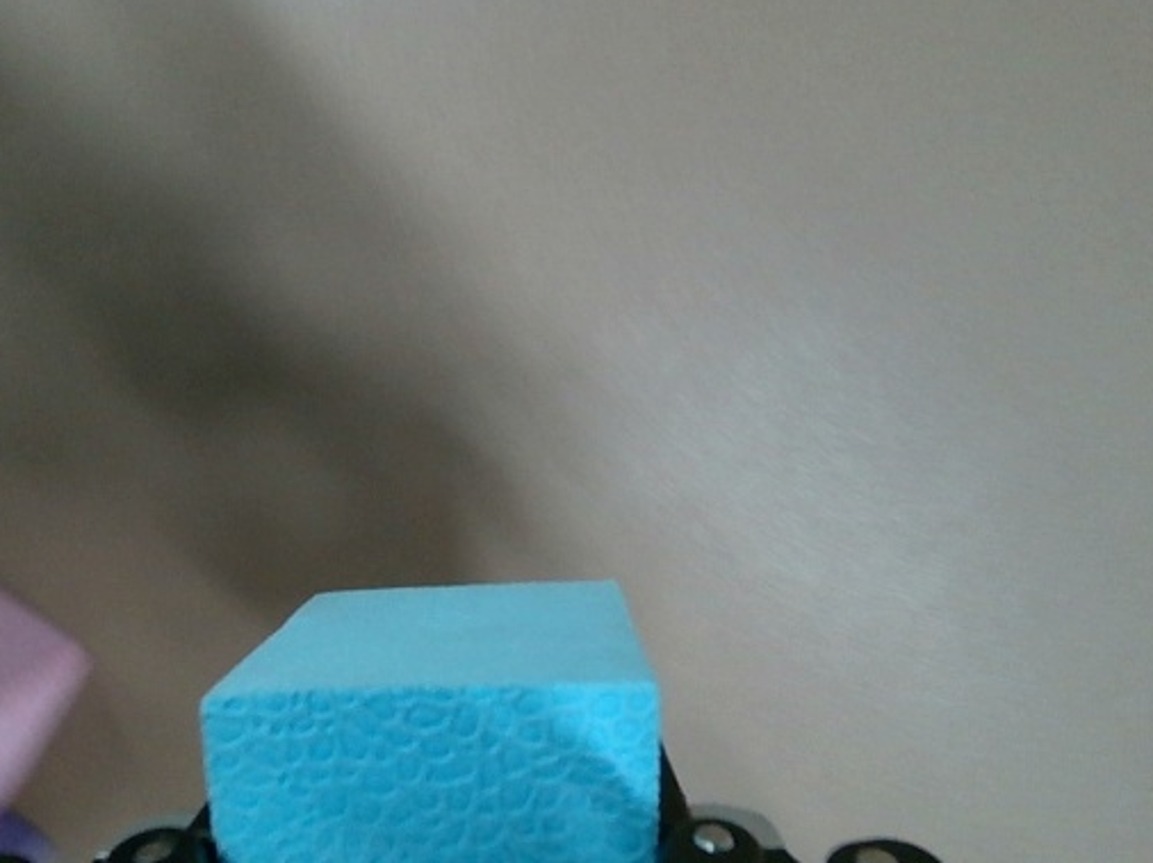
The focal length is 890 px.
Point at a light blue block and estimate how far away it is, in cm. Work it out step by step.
Location: (434, 757)
Endpoints: (208, 777), (657, 777)
Size in the image = 657 - 208 = 449 px
Actual size ≈ 5.8 cm
Distance = focal length × actual size / size in the image = 890 × 5.8 / 449 = 11.5 cm
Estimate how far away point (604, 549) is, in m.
0.26
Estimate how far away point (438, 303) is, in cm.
25.8
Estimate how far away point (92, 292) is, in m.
0.26
